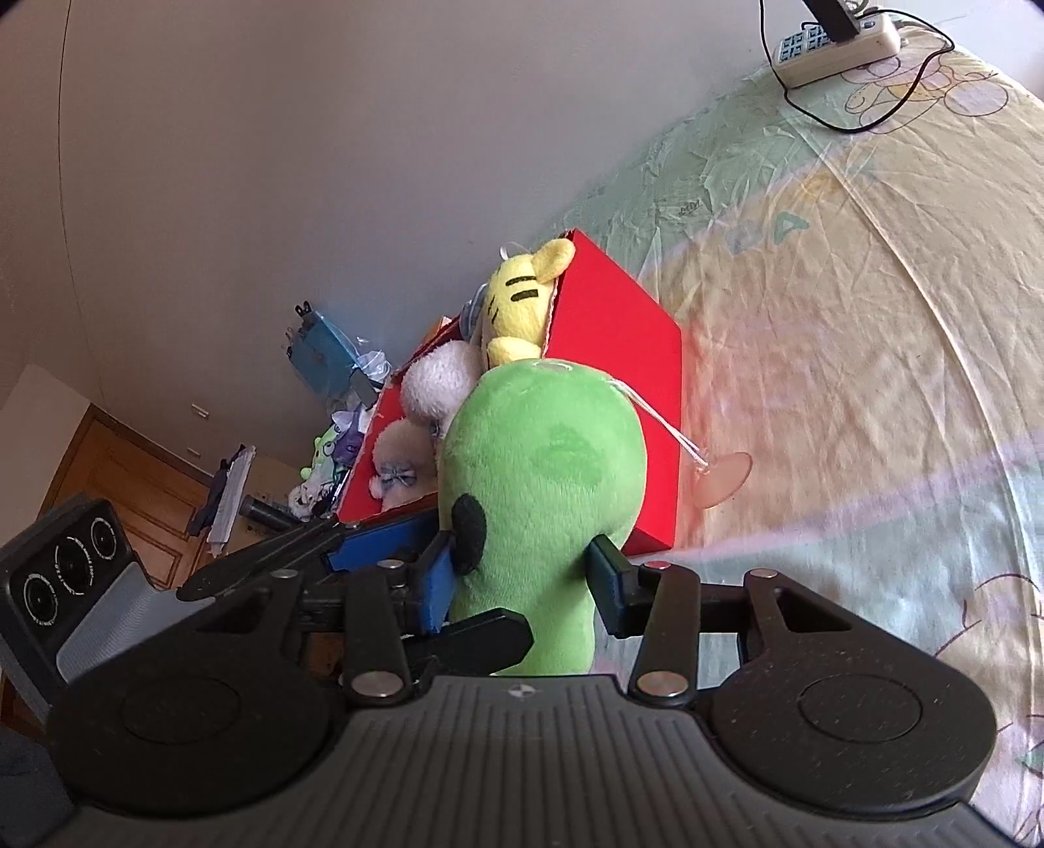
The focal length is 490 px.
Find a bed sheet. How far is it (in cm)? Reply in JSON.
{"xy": [853, 289], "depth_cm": 26.0}
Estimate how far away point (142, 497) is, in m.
2.154
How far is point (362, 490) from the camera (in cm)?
47.6
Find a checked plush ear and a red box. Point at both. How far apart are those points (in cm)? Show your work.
Checked plush ear: pixel (556, 254), depth ≈ 29.2 cm
Red box: pixel (607, 325), depth ≈ 31.2 cm
Gap across the image ≈ 5.3 cm
Depth gap = 31.2 − 29.2 = 2.0 cm
Total distance = √(gap across the image² + depth gap²) = √(5.3² + 2.0²) = 5.7 cm
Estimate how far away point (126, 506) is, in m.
2.063
